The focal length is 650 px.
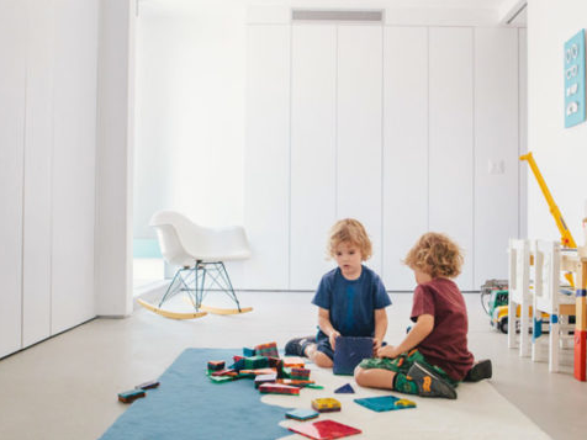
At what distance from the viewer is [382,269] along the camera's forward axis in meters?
6.30

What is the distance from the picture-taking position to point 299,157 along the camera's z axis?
6.36 meters

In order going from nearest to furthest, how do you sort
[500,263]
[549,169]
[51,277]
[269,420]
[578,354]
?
[269,420] → [578,354] → [51,277] → [549,169] → [500,263]

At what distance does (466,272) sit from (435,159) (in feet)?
3.77

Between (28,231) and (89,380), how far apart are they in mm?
1037

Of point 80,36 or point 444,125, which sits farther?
point 444,125

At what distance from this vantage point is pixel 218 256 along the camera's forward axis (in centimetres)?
521

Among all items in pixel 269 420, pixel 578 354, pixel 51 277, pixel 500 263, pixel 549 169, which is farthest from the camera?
pixel 500 263

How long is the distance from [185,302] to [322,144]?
206cm

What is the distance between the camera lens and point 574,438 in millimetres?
2006

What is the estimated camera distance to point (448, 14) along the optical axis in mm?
6362

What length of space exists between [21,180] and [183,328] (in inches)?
55.3

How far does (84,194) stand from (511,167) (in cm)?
410

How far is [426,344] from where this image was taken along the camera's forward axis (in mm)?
2591

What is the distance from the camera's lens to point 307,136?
6.36 metres

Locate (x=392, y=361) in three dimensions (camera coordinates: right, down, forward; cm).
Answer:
(39, 56, 256)

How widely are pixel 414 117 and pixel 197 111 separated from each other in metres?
2.24

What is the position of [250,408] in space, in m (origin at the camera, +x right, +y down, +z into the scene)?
(-0.15, 0.65, 2.26)

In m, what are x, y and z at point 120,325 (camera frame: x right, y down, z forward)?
(-1.11, 0.68, 4.18)

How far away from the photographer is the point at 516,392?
258cm

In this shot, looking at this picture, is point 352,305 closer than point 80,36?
Yes

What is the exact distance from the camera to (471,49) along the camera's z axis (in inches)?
251

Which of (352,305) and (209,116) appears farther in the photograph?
(209,116)
